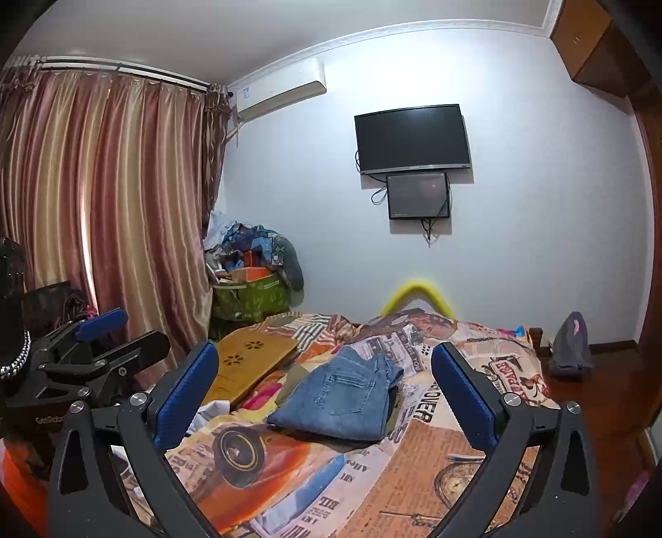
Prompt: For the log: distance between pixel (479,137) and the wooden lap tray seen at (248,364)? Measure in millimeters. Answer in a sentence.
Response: Measured point to point, pixel (479,137) and the wooden lap tray seen at (248,364) are 1784 mm apart.

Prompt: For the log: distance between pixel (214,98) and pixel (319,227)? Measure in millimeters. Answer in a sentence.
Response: Measured point to point, pixel (214,98) and pixel (319,227) are 1643 mm apart.

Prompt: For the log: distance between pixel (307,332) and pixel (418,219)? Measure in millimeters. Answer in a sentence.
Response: Measured point to point, pixel (307,332) and pixel (418,219) are 1001 mm apart.

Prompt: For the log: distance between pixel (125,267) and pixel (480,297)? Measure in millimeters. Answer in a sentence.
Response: Measured point to point, pixel (125,267) and pixel (480,297) are 2319 mm apart.

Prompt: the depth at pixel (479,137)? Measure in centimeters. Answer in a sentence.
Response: Pixel (479,137) lies at roughly 123.7 cm from the camera.

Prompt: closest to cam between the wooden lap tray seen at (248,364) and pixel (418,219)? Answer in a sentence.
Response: Out of the wooden lap tray seen at (248,364) and pixel (418,219), closest to the camera is the wooden lap tray seen at (248,364).

